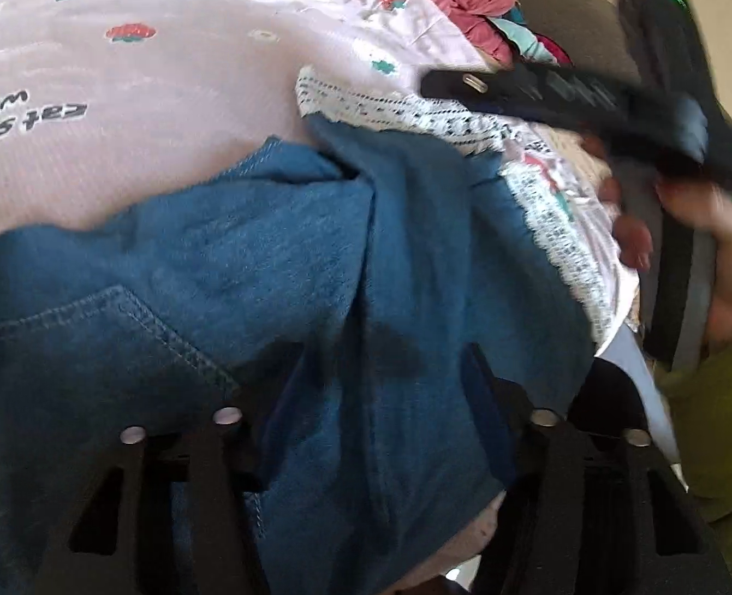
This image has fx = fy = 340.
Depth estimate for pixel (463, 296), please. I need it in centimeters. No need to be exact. approximately 18 centimeters
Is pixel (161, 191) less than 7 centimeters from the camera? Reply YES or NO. NO
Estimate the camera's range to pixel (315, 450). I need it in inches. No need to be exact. approximately 4 inches
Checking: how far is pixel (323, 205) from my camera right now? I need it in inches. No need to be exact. approximately 5 inches
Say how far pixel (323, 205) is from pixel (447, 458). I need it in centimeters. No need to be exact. approximately 12 centimeters
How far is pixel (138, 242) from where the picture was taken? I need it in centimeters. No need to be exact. approximately 10 centimeters
